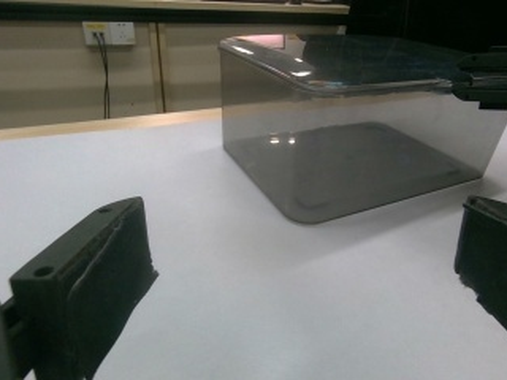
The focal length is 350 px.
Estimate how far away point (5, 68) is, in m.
1.163
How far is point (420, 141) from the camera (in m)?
0.261
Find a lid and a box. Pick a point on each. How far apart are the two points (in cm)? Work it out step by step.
Lid: at (331, 64), depth ≈ 24.7 cm
Box: at (354, 135), depth ≈ 22.6 cm
Difference in the image plane ≈ 5.6 cm
Depth difference = 24.7 - 22.6 = 2.1 cm
Distance = √(difference in the image plane² + depth difference²) = √(5.6² + 2.1²) = 6.0 cm
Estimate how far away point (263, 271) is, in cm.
21.2
